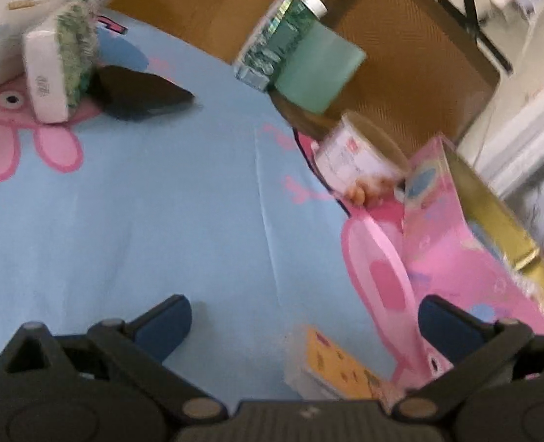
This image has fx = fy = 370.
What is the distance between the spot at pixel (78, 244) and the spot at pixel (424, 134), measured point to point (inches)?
22.8 inches.

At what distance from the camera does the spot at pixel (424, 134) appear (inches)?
22.8 inches.

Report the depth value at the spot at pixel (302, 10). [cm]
36.6 centimeters.

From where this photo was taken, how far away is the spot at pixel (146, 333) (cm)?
10.6 centimeters.

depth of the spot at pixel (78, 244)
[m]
0.144 meters.

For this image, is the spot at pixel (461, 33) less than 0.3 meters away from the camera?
Nope.

